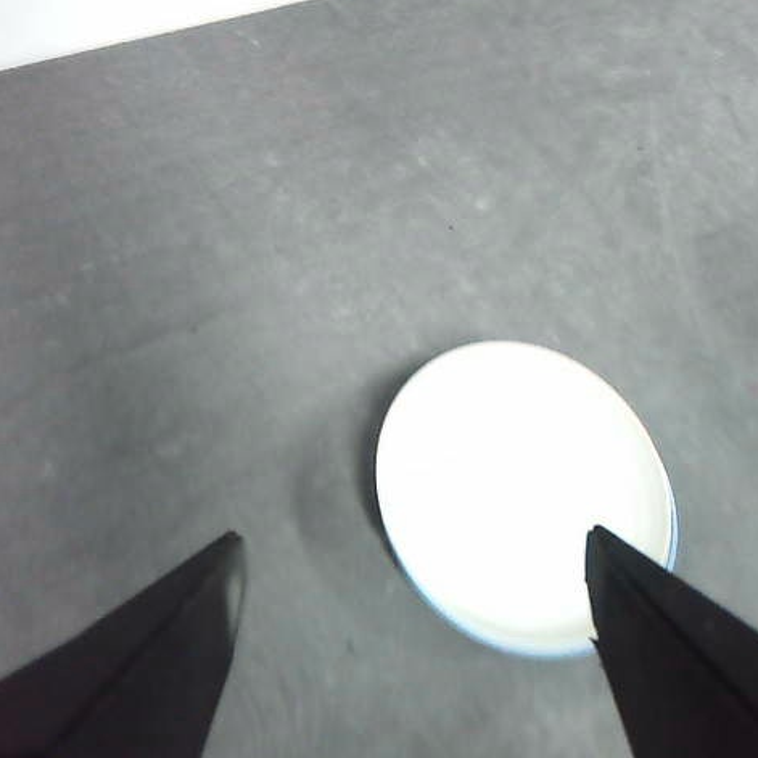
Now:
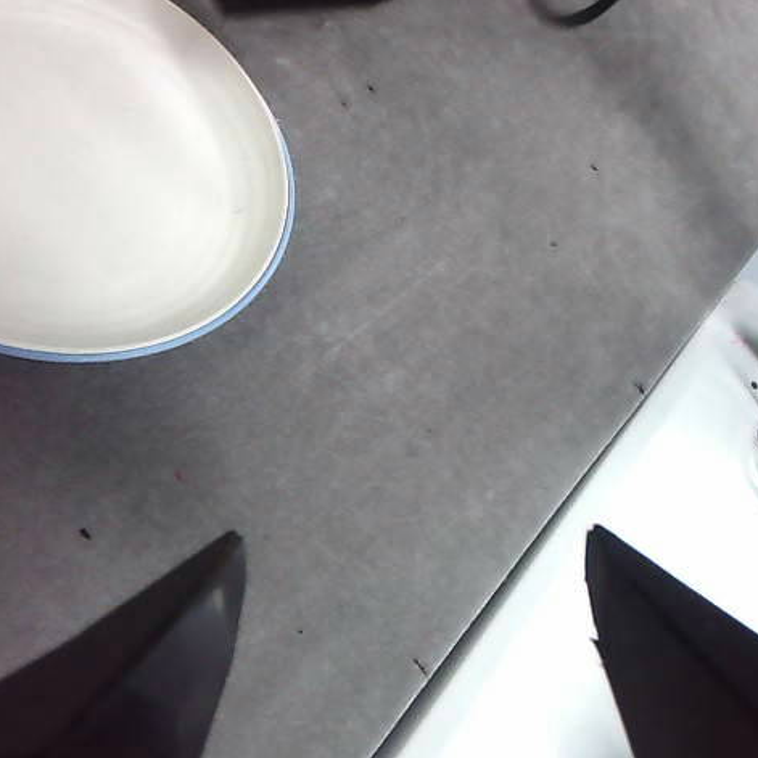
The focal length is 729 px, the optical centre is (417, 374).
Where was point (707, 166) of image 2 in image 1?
out of view
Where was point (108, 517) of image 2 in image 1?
out of view
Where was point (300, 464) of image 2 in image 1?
out of view
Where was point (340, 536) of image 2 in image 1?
out of view
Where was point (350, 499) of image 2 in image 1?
out of view
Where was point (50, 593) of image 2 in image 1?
out of view
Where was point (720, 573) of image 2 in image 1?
out of view
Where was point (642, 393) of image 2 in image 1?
out of view
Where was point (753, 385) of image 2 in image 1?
out of view
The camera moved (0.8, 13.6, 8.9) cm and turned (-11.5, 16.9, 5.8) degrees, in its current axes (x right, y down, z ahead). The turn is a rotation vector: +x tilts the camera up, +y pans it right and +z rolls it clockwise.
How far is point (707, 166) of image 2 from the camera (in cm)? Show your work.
Same point in image 1: out of view, so can't triangulate
Depth by eye ≈ 56.2 cm
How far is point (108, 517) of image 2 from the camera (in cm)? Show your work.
Same point in image 1: out of view, so can't triangulate
Depth by eye ≈ 30.6 cm
